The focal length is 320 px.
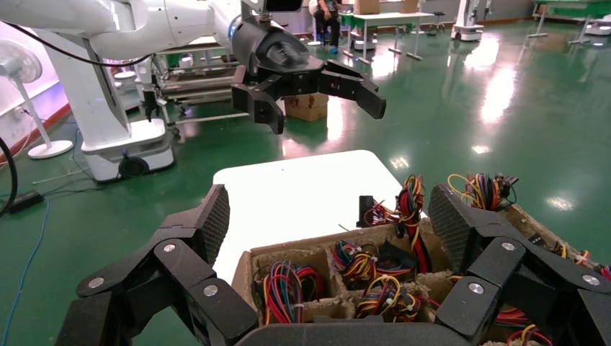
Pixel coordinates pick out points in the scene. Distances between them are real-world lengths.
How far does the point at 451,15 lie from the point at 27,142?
681.5cm

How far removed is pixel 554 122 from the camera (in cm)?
273.5

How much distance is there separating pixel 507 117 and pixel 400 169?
1.411m

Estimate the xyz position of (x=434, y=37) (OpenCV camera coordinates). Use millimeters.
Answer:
(2276, -2494, 5621)

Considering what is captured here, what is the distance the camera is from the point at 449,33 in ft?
19.270

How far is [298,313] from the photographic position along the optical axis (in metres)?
0.325

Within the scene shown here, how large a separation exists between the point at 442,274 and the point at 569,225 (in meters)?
1.888

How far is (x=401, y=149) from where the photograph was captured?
246.6 cm

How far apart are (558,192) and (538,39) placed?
4620 mm

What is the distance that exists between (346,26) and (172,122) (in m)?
3.875

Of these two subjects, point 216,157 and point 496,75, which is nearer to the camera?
point 216,157

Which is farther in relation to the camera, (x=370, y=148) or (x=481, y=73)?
(x=481, y=73)

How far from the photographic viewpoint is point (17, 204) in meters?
1.997

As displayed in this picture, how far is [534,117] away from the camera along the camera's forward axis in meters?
2.855

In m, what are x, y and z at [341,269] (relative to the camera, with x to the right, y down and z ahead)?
(0.040, 0.110, 0.370)

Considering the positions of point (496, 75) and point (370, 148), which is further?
point (496, 75)

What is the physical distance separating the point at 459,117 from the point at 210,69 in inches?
95.12

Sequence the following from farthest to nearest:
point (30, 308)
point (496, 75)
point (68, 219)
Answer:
point (496, 75) > point (68, 219) > point (30, 308)

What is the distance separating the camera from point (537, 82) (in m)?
3.548

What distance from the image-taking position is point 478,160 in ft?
7.534

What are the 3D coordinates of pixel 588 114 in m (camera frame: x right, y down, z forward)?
(2.570, -0.569, 2.849)

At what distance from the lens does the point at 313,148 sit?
99.52 inches

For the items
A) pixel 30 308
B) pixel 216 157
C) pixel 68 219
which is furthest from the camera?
pixel 216 157
